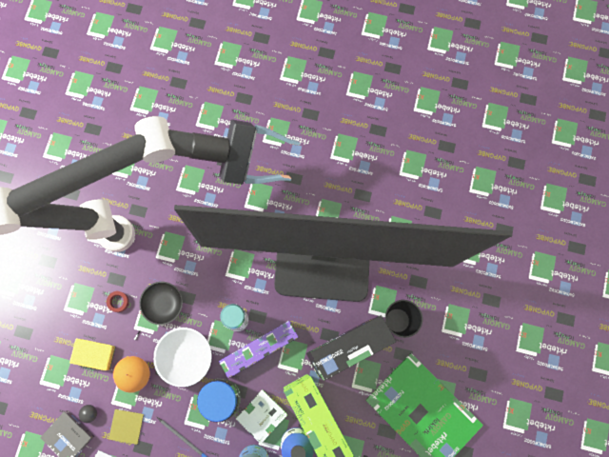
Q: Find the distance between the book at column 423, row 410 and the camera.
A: about 4.4 ft
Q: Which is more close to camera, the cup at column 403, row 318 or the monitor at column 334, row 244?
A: the monitor
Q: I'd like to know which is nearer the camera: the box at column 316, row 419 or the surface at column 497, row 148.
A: the box at column 316, row 419
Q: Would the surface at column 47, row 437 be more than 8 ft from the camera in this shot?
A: no
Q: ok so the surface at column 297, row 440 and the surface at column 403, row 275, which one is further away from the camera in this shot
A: the surface at column 403, row 275
